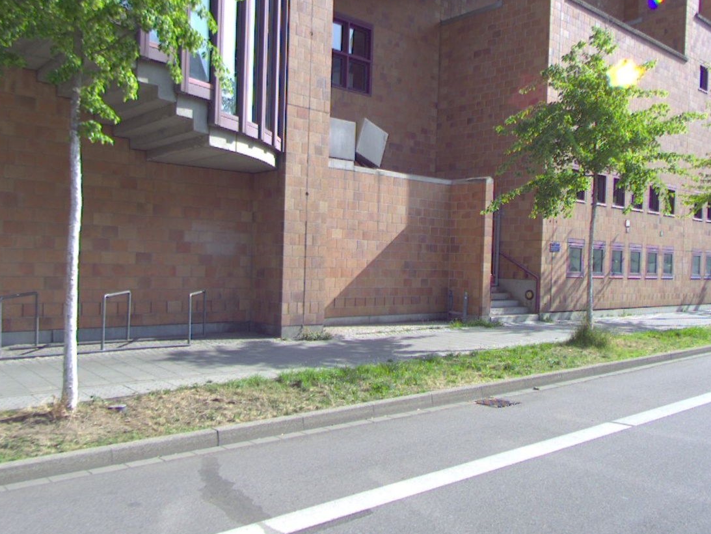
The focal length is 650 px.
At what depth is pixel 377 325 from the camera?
45.1ft

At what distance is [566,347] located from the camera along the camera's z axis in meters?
12.0

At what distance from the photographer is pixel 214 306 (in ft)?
37.9

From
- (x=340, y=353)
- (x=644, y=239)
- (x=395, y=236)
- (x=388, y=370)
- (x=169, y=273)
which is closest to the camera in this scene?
(x=388, y=370)

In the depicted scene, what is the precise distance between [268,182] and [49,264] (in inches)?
160

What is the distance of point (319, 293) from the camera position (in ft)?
39.1

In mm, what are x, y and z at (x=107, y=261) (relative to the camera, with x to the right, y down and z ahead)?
(-4019, -85, 10134)

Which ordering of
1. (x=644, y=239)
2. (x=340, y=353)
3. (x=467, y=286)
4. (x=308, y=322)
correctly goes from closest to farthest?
(x=340, y=353), (x=308, y=322), (x=467, y=286), (x=644, y=239)

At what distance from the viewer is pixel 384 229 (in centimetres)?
1452

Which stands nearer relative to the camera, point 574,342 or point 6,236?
point 6,236

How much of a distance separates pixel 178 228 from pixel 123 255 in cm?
109

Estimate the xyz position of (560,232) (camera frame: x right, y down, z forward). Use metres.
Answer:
(5.37, -0.88, 17.67)

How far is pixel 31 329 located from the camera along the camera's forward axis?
367 inches

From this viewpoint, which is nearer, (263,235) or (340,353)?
(340,353)

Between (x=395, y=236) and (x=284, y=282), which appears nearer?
(x=284, y=282)

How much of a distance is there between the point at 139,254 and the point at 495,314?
344 inches

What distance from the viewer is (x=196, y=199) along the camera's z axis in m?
11.2

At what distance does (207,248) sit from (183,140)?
234 cm

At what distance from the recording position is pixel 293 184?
11.4 meters

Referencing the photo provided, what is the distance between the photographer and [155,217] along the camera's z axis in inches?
421

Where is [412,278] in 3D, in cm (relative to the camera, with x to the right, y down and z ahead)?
(131, 26, 1522)

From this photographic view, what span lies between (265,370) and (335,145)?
6.34 m

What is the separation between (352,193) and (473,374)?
5.82 m
